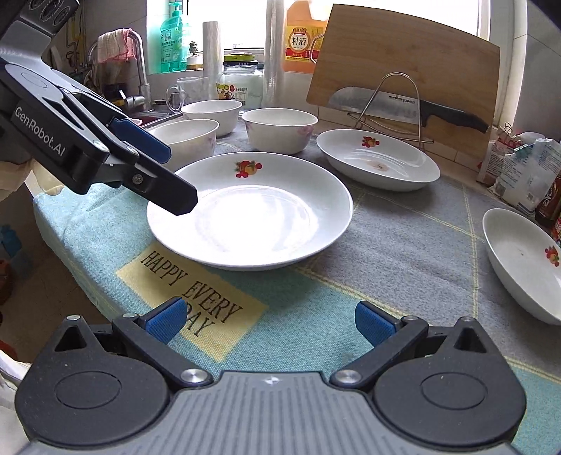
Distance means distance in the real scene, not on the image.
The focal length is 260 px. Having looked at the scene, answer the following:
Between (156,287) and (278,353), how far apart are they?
0.102m

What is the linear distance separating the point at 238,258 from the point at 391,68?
430 mm

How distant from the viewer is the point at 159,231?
0.186 meters

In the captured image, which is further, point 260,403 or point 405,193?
point 405,193

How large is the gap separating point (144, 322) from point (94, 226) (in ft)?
0.659

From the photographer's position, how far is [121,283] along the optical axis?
18.0cm

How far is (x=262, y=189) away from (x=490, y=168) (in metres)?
0.424

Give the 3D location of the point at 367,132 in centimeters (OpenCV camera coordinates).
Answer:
(16.1, -18.1, 38.7)

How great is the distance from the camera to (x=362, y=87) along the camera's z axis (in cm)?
39.2

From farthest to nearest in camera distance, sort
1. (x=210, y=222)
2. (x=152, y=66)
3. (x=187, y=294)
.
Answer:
(x=152, y=66) > (x=210, y=222) > (x=187, y=294)

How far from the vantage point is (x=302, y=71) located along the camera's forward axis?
505 mm

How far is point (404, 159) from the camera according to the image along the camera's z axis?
0.355 meters

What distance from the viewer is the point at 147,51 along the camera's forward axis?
2.218 ft

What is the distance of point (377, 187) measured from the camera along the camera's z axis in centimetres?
28.8

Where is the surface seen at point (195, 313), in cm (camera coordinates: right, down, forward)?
(-5.1, 4.9, 16.6)

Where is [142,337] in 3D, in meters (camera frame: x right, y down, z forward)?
(-0.040, 0.030, 0.070)

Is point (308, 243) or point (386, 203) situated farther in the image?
point (386, 203)

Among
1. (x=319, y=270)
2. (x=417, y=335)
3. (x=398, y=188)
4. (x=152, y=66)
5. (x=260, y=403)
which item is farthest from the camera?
(x=152, y=66)

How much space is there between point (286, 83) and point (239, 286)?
1.767 ft

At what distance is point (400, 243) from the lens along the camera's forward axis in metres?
0.226

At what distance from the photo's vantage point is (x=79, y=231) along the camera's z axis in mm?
223

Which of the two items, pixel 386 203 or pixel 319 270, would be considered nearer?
pixel 319 270

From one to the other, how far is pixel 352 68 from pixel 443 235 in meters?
0.349
